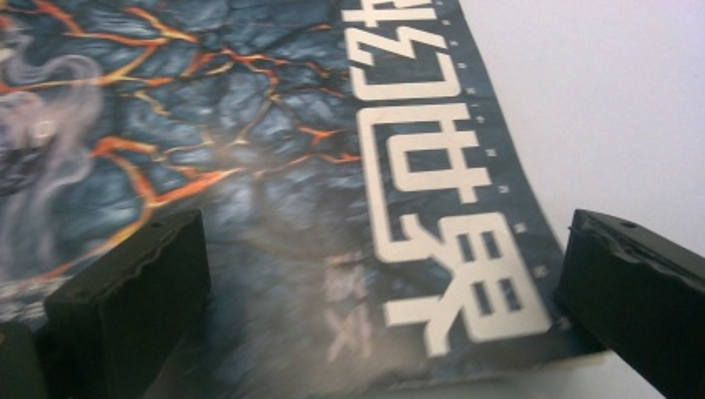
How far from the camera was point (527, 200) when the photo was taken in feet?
0.33

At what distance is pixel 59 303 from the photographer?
0.172 feet

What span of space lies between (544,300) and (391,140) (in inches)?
2.31

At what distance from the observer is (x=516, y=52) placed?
6.01 inches

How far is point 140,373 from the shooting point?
0.06 meters

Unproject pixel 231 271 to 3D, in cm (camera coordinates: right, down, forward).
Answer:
(-2.9, 1.8, 8.9)

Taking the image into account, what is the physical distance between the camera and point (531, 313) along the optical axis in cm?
8.4

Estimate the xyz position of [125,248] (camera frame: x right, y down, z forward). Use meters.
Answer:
(-0.043, 0.009, 0.068)

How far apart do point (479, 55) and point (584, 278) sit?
0.315 ft

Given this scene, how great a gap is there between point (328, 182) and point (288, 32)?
74 millimetres

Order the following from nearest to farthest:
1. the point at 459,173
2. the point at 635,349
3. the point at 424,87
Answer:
1. the point at 635,349
2. the point at 459,173
3. the point at 424,87

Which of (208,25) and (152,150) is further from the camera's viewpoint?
(208,25)

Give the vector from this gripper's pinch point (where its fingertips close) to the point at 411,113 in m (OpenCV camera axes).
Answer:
(0.010, -0.036, 0.004)

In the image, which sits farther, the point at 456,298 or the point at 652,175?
the point at 652,175

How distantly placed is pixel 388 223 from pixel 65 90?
0.412ft

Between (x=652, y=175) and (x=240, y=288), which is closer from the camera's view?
(x=240, y=288)

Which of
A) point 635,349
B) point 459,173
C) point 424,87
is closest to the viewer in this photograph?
point 635,349

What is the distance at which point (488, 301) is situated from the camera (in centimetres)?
8.5

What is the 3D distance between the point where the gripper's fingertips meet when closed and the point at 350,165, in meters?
0.02

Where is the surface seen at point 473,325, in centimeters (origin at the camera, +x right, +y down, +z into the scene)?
(2.8, 2.9, 8.3)

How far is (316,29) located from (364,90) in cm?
4.1

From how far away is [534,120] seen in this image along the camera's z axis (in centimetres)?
13.6

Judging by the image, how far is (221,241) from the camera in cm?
9.3

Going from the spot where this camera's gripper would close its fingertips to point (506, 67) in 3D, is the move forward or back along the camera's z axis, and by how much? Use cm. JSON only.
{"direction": "forward", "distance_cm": 3.6}

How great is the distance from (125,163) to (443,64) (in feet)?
0.38

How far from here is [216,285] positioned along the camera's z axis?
8.7 cm

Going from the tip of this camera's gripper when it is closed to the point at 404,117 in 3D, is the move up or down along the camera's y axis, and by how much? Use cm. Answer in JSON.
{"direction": "up", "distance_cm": 3.5}
